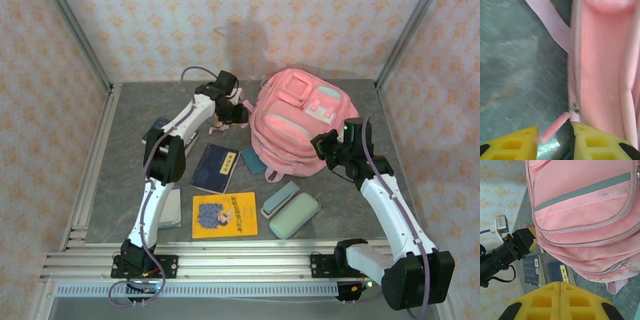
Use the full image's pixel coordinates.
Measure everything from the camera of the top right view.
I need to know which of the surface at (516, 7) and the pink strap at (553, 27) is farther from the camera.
the pink strap at (553, 27)
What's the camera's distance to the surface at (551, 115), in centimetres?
about 16 centimetres
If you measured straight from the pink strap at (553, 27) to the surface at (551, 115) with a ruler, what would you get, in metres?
about 0.11 metres
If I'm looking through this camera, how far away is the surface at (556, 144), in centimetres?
about 17 centimetres
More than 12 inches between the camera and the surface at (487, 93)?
no
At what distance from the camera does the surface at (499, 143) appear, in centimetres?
about 6 centimetres
